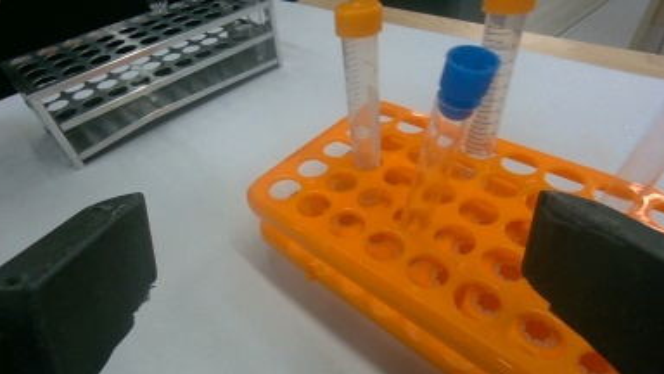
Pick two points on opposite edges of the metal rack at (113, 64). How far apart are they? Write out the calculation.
Physical size ≈ 23.7 cm
Opposite edges: (39, 115), (273, 35)
Apparent size = √((273 - 39)² + (115 - 35)²) = 247 px
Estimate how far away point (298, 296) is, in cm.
21.5
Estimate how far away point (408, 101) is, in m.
0.351
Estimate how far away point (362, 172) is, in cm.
21.0
